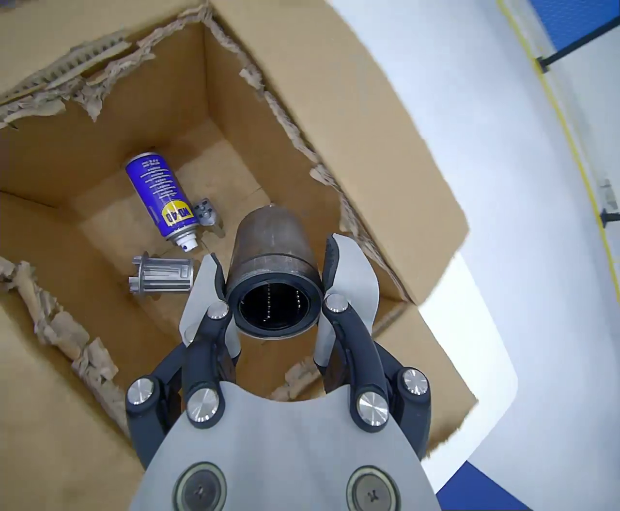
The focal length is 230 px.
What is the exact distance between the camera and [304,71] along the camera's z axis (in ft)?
0.61

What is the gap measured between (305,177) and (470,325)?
17.32 inches

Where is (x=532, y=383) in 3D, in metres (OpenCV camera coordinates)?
(1.622, 0.925, 1.451)

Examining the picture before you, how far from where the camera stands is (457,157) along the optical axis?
4.223 ft

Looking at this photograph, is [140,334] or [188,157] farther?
[188,157]

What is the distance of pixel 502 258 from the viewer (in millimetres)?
1366

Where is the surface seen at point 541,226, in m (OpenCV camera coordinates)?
(1.673, -0.159, 1.474)

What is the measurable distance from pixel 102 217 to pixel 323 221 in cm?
27.2

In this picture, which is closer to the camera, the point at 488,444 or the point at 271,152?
the point at 271,152

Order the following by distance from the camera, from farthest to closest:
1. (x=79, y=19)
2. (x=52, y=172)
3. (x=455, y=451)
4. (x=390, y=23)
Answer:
(x=390, y=23) > (x=455, y=451) > (x=52, y=172) > (x=79, y=19)

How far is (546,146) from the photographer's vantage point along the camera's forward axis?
4.975 ft

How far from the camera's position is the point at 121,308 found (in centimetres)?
24.2

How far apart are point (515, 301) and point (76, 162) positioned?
6.657ft

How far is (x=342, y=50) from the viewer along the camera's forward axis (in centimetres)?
19.9

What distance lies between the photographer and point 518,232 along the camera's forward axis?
1409 millimetres

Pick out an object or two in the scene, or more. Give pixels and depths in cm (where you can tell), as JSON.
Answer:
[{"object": "blue spray can", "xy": [162, 196], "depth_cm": 26.1}, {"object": "dark metal cylinder", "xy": [270, 252]}, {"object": "small grey block", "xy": [206, 210], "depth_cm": 29.7}]

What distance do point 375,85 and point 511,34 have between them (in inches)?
96.61

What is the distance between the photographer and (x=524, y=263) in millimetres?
1421
